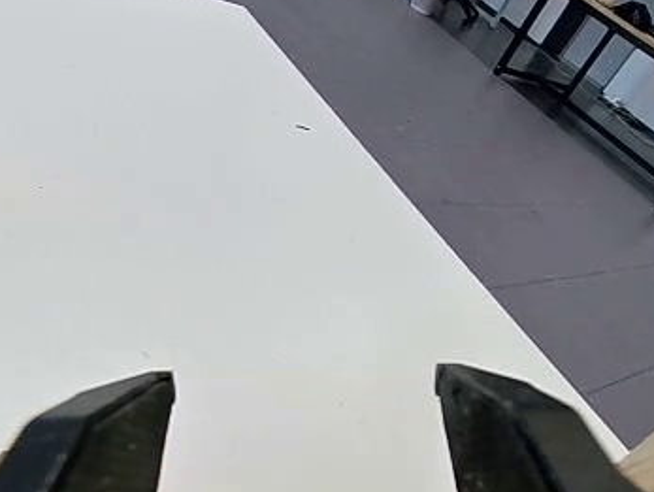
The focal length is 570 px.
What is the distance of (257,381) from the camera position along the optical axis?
0.269 metres

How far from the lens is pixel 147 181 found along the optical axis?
1.178ft

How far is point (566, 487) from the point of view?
59 millimetres

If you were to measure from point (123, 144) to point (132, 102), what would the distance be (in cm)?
5.7

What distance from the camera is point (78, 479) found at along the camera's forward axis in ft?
0.211

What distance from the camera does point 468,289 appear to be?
1.343 feet

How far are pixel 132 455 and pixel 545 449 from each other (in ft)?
0.187

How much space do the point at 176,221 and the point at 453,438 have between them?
276 mm

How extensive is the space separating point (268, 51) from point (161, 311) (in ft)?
1.251

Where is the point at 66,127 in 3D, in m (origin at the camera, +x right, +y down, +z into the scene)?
(-0.163, -0.073, 0.371)

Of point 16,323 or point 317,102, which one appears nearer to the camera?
point 16,323

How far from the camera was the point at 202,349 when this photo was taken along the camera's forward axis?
0.891 feet

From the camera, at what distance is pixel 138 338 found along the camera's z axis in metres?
0.262

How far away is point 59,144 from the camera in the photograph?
354 millimetres

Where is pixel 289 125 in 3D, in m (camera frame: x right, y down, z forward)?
(-0.032, -0.098, 0.491)

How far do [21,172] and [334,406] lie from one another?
0.213 m

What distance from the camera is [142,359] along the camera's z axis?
10.01 inches

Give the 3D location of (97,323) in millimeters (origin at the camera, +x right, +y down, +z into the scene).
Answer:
(-106, 36, 260)

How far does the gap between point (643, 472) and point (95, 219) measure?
27.9cm
